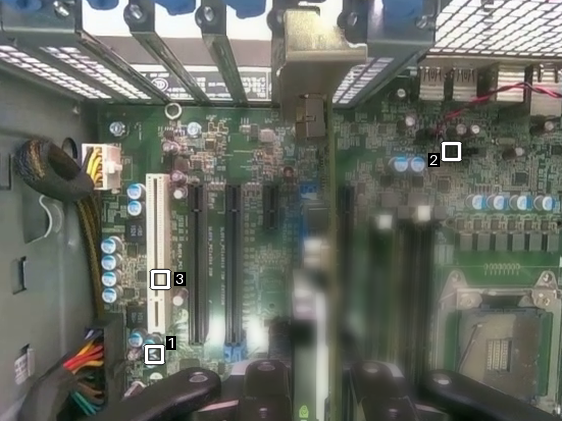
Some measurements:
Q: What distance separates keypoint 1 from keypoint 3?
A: 4.9 centimetres
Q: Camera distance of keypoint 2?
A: 22.5 centimetres
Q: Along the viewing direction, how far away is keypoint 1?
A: 23.1 centimetres
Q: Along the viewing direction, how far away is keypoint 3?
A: 21.6 centimetres
